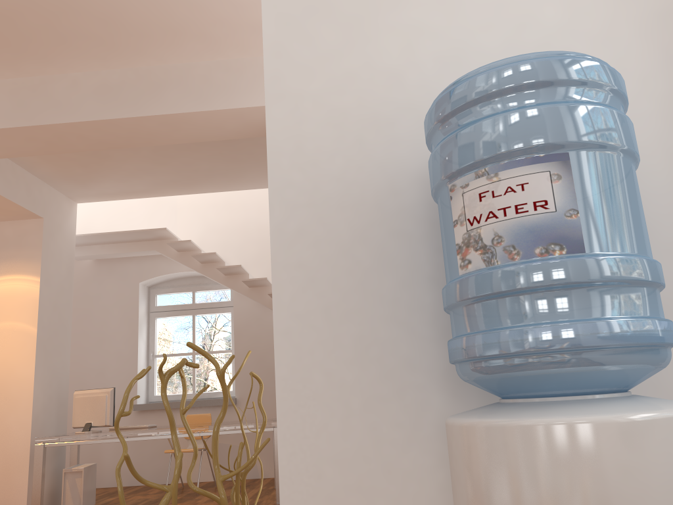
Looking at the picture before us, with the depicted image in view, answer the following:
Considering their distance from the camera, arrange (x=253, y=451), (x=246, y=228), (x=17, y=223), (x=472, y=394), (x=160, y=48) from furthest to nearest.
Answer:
(x=246, y=228) → (x=253, y=451) → (x=17, y=223) → (x=160, y=48) → (x=472, y=394)

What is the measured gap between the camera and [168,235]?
23.7ft

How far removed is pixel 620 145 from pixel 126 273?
7875 millimetres

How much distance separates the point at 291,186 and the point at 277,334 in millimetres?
357

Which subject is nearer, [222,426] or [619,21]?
[619,21]

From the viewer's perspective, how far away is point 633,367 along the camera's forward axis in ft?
2.86

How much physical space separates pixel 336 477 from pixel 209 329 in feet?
29.5

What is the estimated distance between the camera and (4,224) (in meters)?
6.27

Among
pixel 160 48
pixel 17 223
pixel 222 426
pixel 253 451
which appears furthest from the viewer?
pixel 253 451

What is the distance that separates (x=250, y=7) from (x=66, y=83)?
5.22 ft

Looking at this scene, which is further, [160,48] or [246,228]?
[246,228]

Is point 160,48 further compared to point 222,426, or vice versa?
point 222,426

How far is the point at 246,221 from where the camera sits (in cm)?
814

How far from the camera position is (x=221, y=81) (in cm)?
424

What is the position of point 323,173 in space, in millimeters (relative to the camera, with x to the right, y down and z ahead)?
(-31, -190, 1411)

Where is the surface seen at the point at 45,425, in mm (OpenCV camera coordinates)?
(-2992, 1778, 5983)

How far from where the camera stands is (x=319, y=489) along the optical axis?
124 centimetres

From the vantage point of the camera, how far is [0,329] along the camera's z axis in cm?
599

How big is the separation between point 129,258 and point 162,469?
2.85 metres

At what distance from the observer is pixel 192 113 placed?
4216 mm

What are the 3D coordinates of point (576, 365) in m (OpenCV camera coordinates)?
(0.35, 0.17, 0.86)

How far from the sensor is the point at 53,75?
433cm

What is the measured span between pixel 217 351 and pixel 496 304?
7500 millimetres
